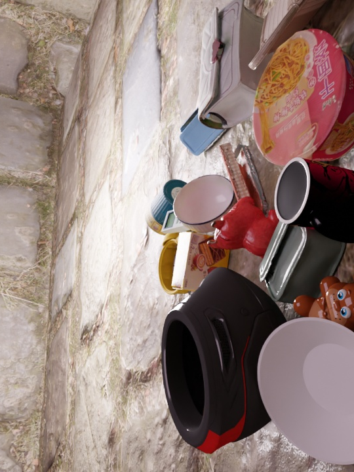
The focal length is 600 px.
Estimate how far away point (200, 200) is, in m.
1.07
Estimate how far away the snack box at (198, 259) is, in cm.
109.9
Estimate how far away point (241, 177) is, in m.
1.02
